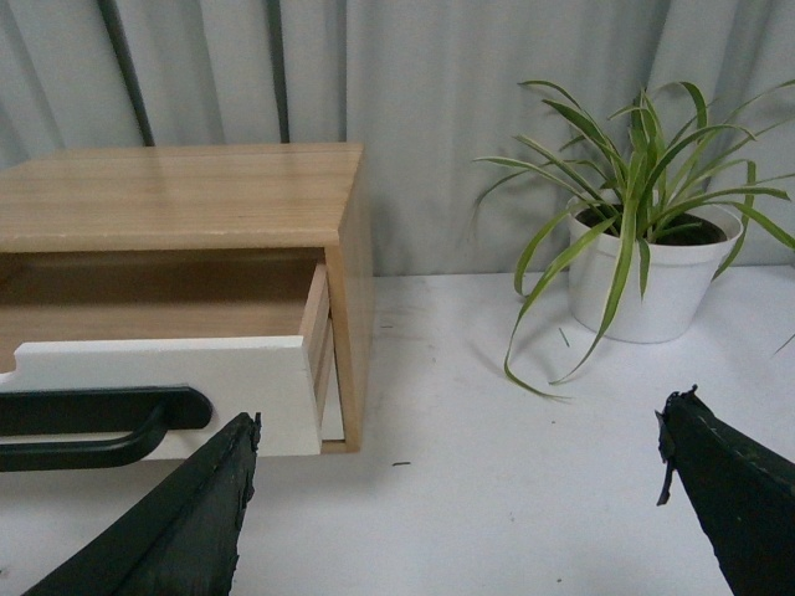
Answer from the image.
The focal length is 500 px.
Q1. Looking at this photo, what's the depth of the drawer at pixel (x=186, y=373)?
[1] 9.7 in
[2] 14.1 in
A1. [1]

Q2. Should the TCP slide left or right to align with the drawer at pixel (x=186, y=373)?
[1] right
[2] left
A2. [2]

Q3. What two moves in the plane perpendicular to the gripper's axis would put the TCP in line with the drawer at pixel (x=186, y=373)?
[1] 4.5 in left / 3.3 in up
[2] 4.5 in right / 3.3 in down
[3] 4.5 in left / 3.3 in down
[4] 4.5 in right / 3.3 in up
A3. [3]

